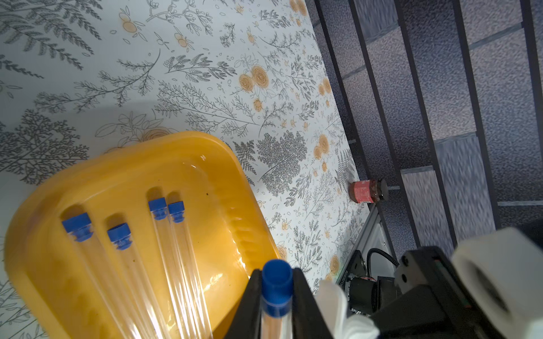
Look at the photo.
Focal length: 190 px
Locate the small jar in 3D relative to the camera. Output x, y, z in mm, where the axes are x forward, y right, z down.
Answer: (488, 236, 55)
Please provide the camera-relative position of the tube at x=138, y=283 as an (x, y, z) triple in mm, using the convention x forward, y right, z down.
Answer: (184, -132, 104)
